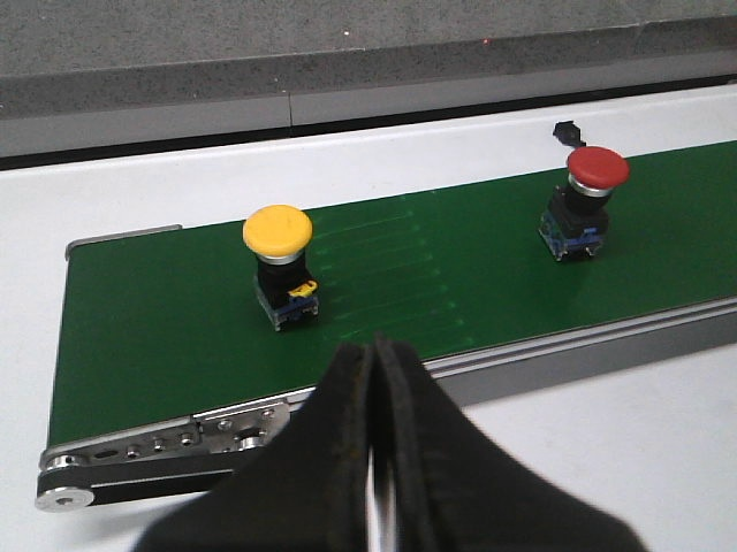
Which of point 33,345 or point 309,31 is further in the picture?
point 309,31

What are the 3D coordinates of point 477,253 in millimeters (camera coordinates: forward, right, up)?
(401, 77, -2)

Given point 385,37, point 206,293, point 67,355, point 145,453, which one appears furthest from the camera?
point 385,37

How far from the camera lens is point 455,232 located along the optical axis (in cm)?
41.4

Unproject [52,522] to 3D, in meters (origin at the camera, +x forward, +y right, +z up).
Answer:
(0.339, -0.189, -0.163)

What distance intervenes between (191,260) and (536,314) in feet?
0.769

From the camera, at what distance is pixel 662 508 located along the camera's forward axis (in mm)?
354

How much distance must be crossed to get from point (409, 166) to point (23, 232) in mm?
355

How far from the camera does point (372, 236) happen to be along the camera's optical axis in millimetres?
411

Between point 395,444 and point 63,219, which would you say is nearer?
point 395,444

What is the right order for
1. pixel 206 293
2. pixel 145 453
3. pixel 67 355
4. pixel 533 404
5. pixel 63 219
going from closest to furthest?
pixel 145 453 → pixel 67 355 → pixel 206 293 → pixel 533 404 → pixel 63 219

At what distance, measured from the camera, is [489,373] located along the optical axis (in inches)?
14.47

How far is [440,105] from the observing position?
0.620 meters

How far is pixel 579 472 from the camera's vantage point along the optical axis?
0.369 m

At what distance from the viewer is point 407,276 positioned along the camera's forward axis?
38.7 cm

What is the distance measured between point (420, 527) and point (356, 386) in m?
0.033

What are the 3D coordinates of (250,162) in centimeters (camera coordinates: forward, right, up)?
(56.5, -11.9, 8.8)

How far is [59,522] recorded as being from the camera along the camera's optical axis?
34.0 centimetres

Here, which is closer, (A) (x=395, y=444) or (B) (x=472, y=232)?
(A) (x=395, y=444)

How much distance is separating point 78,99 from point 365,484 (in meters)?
0.532

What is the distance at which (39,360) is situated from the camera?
1.353 ft

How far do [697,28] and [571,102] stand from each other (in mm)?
145

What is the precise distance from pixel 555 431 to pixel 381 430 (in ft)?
1.050
